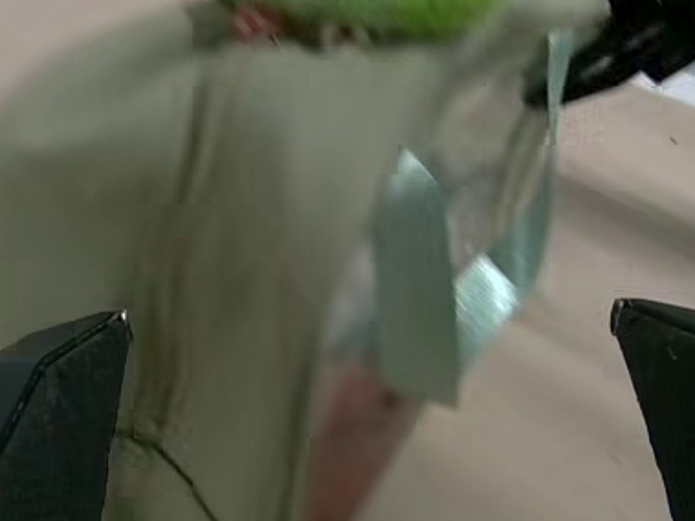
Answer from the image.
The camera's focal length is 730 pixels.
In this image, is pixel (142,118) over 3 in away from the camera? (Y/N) Y
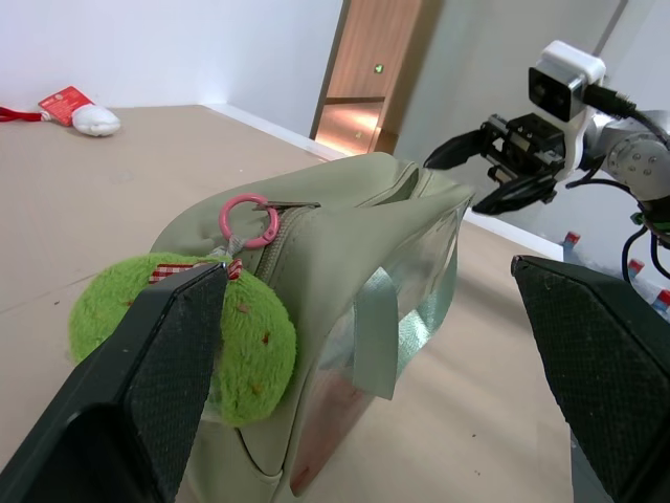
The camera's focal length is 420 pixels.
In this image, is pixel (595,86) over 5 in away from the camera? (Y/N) Y
